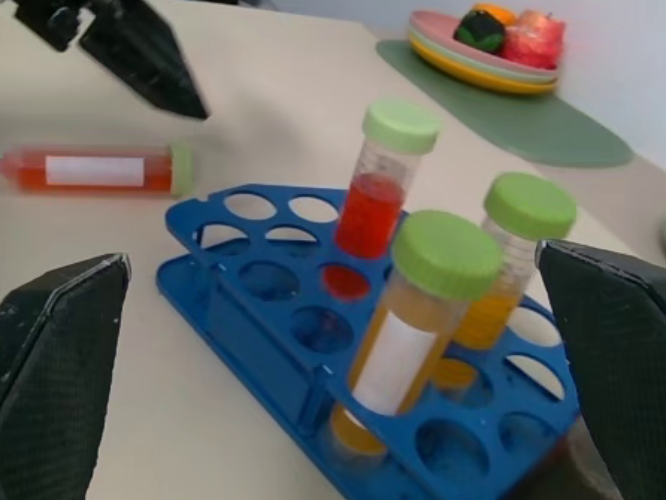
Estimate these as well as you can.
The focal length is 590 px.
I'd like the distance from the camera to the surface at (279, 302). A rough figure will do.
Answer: 25 cm.
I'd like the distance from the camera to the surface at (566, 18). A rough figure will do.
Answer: 74 cm.
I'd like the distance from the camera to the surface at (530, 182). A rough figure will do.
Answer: 24 cm.
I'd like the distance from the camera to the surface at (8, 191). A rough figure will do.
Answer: 33 cm.
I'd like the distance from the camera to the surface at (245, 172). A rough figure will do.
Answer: 42 cm.
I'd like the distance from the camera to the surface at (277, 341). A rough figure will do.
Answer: 24 cm.
